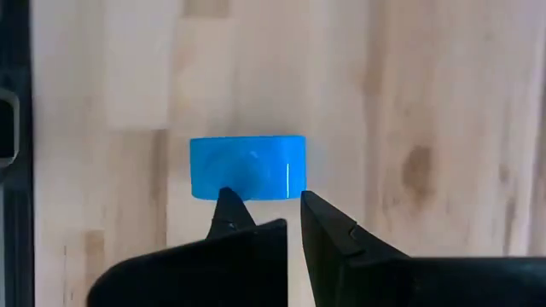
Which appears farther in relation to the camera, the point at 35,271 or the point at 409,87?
the point at 35,271

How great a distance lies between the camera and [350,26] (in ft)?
0.53

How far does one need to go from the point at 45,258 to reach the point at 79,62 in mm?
135

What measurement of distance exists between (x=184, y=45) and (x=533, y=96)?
0.679 feet

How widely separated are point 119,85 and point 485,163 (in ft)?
0.75

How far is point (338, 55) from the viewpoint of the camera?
16.4cm

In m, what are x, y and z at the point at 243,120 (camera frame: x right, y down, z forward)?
(-0.022, -0.021, 0.171)

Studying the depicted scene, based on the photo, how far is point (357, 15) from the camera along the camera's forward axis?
6.38 inches

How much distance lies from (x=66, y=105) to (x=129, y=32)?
0.06 metres

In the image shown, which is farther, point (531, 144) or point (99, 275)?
point (99, 275)

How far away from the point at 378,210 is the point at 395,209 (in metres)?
0.01

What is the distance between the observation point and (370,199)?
167 millimetres

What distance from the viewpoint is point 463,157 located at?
16.1cm

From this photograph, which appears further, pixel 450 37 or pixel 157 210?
pixel 157 210

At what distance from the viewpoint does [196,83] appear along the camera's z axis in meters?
0.17

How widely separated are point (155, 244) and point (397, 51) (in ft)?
0.63

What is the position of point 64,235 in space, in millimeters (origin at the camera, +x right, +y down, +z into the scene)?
(-145, 55, 186)

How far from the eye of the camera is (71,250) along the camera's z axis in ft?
0.61

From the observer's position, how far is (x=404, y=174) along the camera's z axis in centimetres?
16.5

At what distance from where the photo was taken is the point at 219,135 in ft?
0.57

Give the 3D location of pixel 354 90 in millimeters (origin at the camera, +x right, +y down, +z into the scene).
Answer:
(45, -38, 165)
